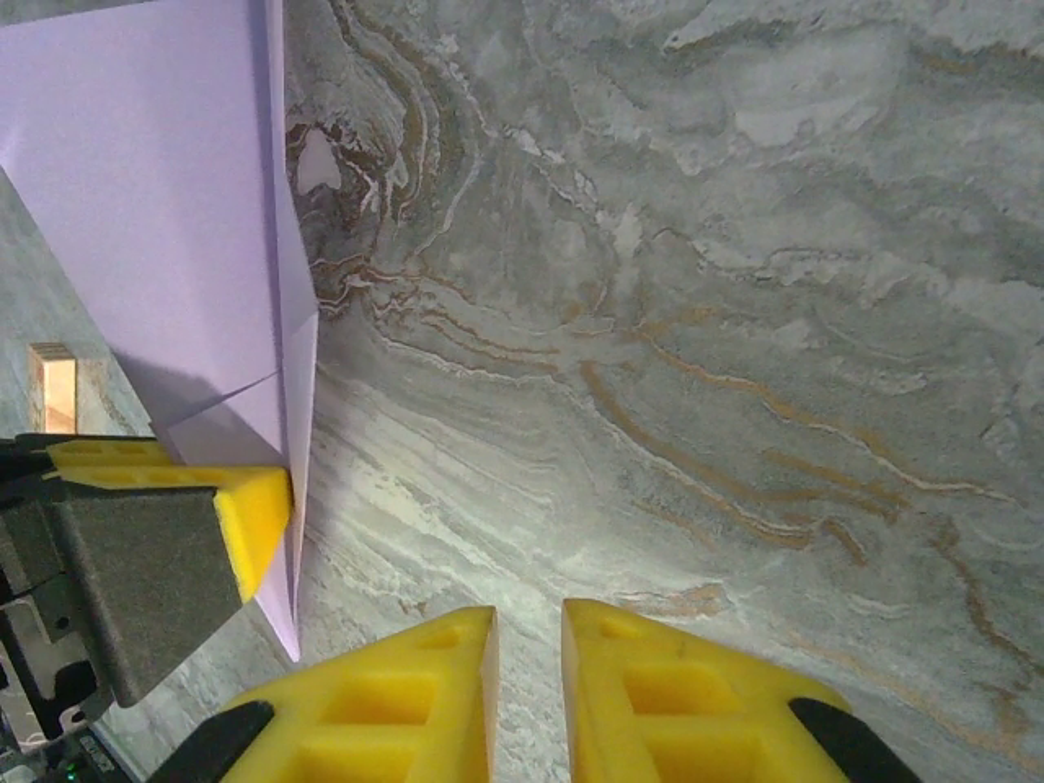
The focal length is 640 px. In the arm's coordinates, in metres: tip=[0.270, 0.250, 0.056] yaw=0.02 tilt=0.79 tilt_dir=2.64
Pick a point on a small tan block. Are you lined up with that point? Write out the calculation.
Small tan block: at (53, 362)
Where the gripper would land if lowered straight down: (666, 559)
Offset right in the picture: about -0.344 m
Offset up in the picture: about 0.037 m
Picture right, in the arm's axes = (cos(yaw), sin(yaw)) = (cos(0.02), sin(0.02)) = (1.000, 0.020)
Picture up, in the arm's axes = (-sin(yaw), cos(yaw)) = (-0.020, 1.000)
Move = offset right * picture right + offset up * picture up = -0.344 * (1.000, 0.020) + 0.037 * (-0.020, 1.000) = (-0.345, 0.030) m
Goal = tip + move = (0.270, 0.250) + (-0.345, 0.030) = (-0.075, 0.280) m
Length of the move = sqrt((-0.345)^2 + 0.030^2) = 0.346 m
Lined up (within 0.02 m)? 0.346 >= 0.02, so no
